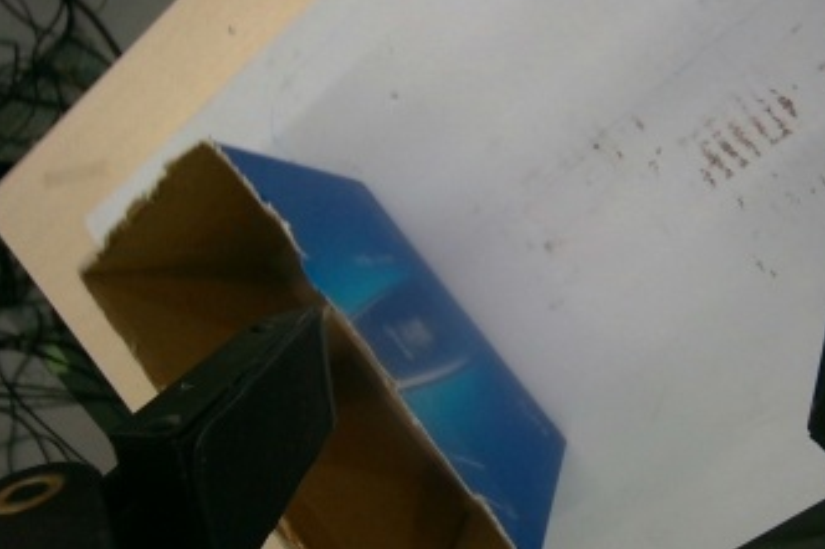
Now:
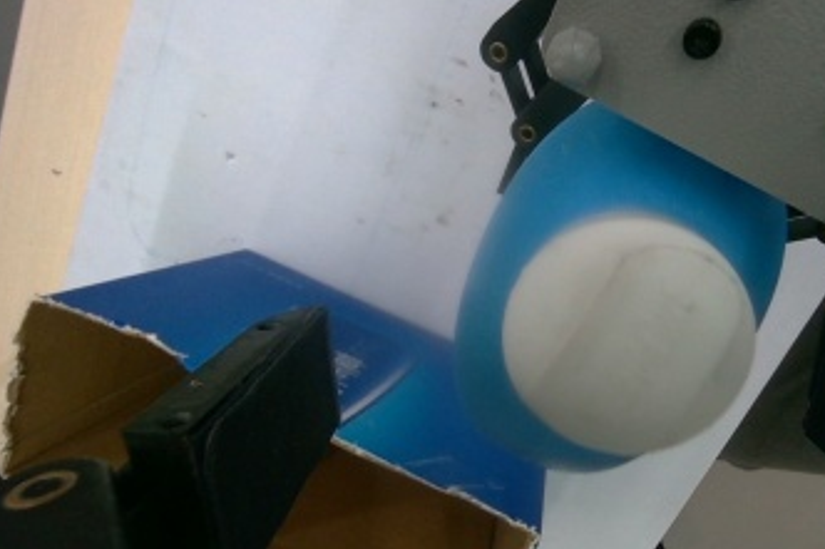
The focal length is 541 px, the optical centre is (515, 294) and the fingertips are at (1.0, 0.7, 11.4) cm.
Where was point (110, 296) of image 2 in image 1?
[259, 170]
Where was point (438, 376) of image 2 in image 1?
[485, 384]
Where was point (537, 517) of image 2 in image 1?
out of view
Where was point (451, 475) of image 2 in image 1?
[482, 483]
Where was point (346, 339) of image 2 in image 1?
[422, 310]
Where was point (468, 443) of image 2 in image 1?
[501, 458]
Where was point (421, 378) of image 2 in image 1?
[473, 378]
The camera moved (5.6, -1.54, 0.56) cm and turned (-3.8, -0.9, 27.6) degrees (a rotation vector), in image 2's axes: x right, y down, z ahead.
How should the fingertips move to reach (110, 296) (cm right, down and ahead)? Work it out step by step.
In image 1: (259, 170)
Lens distortion: small
Corrected for the turn = (259, 170) rotated by (3.8, 0.9, -27.6) degrees = (230, 266)
Shift in x = 230 - 110 = 120 px
Pixels from centre = 230 - 515 = -285 px
Depth = (focal length · move right - pixels from centre · move ahead) / shift = (541 · 5.6 - (-285) · 0.56) / 120 = (3029.6 - (-159.6)) / 120 = 3189.2 / 120 = 26.6 cm
Right of the camera ≈ -20.1 cm
Down from the camera ≈ 0.1 cm
Offset = (right, down, depth) - fingertips = (-20.1, 0.1, 26.6) - (1.0, 0.7, 11.4) = (-21.1, -0.6, 15.2) cm
Between the fingers? no
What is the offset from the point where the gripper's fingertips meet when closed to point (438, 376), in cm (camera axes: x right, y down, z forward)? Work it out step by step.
In image 1: (485, 384)
Lens distortion: small
Corrected for the turn = (485, 384) rotated by (3.8, 0.9, -27.6) degrees = (530, 350)
Shift in x = 530 - 438 = 92 px
Pixels from centre = 530 - 515 = 15 px
Depth = (focal length · move right - pixels from centre · move ahead) / shift = (541 · 5.6 - 15 · 0.56) / 92 = (3029.6 - 8.4) / 92 = 3021.2 / 92 = 32.8 cm
Right of the camera = (x - centre x) · depth / focal length = (438 - 515) · 32.8 / 541 = -4.7 cm
Down from the camera = (y - centre y) · depth / focal length = (376 - 294) · 32.8 / 541 = 5.0 cm
Offset = (right, down, depth) - fingertips = (-4.7, 5.0, 32.8) - (1.0, 0.7, 11.4) = (-5.7, 4.3, 21.4) cm
Between the fingers? no
